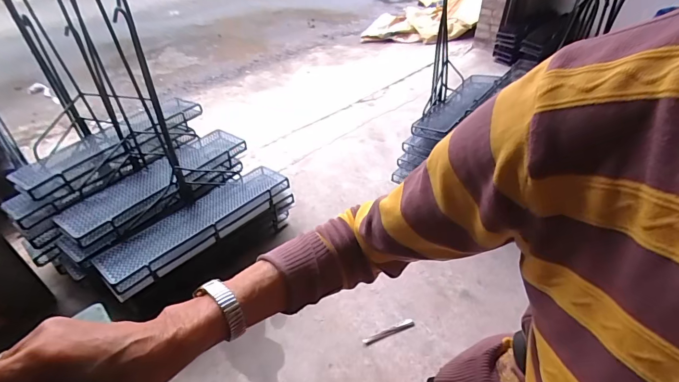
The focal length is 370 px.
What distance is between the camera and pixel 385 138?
2.14 metres

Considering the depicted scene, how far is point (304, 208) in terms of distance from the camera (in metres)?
1.64

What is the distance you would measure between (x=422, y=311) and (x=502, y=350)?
822mm

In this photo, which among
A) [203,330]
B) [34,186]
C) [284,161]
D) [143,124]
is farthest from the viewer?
[284,161]

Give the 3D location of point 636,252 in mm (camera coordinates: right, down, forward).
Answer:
(147, 30, 182)

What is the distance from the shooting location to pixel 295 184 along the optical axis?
1.74 meters

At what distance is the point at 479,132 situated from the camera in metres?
0.24

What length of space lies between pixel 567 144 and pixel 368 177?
160.4 cm

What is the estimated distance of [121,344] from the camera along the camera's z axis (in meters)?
0.26

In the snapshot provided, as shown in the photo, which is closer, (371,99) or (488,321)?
(488,321)

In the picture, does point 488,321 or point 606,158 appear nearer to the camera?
point 606,158

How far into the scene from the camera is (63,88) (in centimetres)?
120.4

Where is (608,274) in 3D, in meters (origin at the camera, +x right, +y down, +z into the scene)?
(0.146, 0.045, 0.199)

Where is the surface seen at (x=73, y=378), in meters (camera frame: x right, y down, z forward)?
(-0.172, 0.121, 0.238)

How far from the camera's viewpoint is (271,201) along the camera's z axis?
1.32 meters

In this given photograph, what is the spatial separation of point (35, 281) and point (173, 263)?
47.4 cm

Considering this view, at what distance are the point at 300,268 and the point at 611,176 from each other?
0.26 m

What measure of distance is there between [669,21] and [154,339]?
366 mm

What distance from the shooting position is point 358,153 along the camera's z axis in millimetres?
1962

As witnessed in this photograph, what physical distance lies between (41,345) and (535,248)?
326 millimetres

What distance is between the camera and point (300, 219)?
157.2 cm

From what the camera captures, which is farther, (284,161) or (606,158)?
(284,161)

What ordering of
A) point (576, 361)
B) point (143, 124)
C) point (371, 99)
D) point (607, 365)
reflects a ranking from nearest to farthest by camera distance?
point (607, 365) → point (576, 361) → point (143, 124) → point (371, 99)
